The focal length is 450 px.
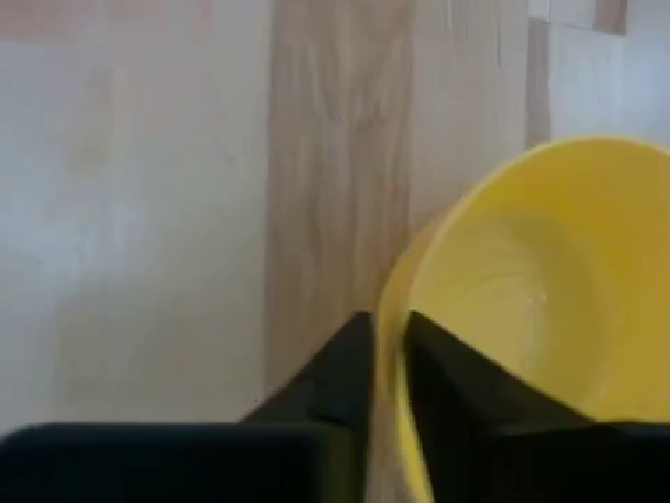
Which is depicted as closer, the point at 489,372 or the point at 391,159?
the point at 489,372

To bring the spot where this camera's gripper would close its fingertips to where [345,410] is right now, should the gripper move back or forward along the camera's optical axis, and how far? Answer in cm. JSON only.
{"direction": "back", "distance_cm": 4.7}

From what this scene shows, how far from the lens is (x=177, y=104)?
5.29 inches

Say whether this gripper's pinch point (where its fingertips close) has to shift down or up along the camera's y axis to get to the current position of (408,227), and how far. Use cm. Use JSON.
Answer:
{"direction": "up", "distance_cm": 2.8}

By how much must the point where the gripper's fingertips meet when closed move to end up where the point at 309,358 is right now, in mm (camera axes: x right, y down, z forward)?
(-22, 14, 38)

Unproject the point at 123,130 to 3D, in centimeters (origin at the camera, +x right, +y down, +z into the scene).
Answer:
(-6.0, -3.5, 13.1)

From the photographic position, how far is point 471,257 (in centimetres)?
14.1

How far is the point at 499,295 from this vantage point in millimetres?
146

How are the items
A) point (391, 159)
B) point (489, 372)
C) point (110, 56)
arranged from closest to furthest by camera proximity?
1. point (489, 372)
2. point (110, 56)
3. point (391, 159)

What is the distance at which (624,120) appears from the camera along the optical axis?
0.174m

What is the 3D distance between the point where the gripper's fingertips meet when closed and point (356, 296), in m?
0.042

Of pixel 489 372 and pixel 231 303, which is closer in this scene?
pixel 489 372

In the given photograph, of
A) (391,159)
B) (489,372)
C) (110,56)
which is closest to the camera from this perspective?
(489,372)

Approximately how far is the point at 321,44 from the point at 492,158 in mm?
71

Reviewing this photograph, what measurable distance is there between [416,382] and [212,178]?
8.6 centimetres

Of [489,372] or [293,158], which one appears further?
[293,158]

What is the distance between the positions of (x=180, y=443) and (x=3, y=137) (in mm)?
126

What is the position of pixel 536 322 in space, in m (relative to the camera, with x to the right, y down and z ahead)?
(0.068, 0.024, 0.150)

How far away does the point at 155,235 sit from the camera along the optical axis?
0.134 m

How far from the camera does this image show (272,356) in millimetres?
144

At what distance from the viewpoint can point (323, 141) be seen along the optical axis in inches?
5.72

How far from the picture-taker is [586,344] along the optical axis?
0.149m

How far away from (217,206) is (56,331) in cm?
5.7

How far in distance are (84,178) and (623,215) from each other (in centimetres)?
15.6

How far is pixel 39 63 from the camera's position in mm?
125

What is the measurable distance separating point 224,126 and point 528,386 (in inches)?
4.36

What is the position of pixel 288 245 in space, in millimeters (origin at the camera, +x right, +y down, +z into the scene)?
(-15, -2, 144)
